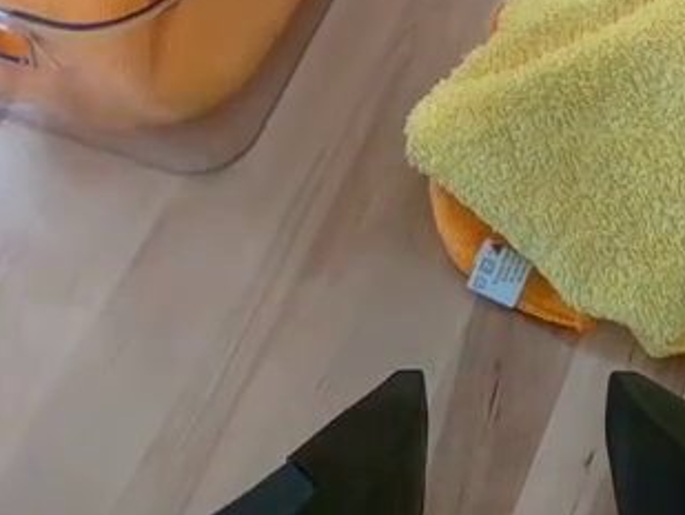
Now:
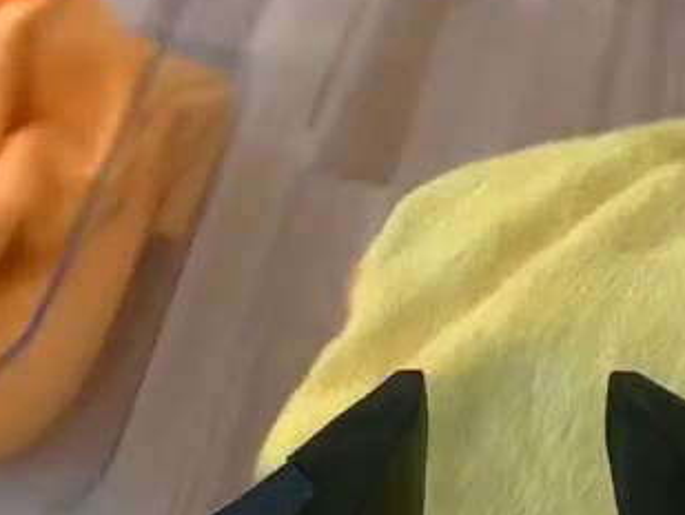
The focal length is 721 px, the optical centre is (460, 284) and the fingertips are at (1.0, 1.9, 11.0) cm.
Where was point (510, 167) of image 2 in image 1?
out of view
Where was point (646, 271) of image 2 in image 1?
out of view
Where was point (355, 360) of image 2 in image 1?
[499, 59]
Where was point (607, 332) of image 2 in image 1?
out of view
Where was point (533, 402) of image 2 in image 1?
[661, 93]
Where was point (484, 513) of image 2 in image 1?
[595, 186]
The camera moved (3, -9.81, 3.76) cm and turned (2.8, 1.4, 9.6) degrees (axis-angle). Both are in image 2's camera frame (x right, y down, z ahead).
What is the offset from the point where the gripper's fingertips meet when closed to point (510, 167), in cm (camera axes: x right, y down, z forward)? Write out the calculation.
In image 1: out of view, so can't triangulate
Depth ≈ 26.0 cm
Right of the camera = (x − centre x) × depth ÷ focal length = (510 − 460) × 26.0 ÷ 721 = 1.8 cm
Down from the camera = (y − centre y) × depth ÷ focal length = (167 − 284) × 26.0 ÷ 721 = -4.2 cm
From the fingertips = (right, down, depth) − fingertips = (1.8, -4.2, 26.0) − (1.0, 1.9, 11.0) = (0.8, -6.1, 15.0) cm
Would the fingertips close on that exact spot? no
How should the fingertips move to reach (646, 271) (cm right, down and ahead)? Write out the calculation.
In image 1: out of view, so can't triangulate
Depth ≈ 22.7 cm
Right of the camera = (x − centre x) × depth ÷ focal length = (646 − 460) × 22.7 ÷ 721 = 5.9 cm
Down from the camera = (y − centre y) × depth ÷ focal length = (271 − 284) × 22.7 ÷ 721 = -0.4 cm
From the fingertips = (right, down, depth) − fingertips = (5.9, -0.4, 22.7) − (1.0, 1.9, 11.0) = (4.9, -2.3, 11.7) cm
Would the fingertips close on that exact spot? no
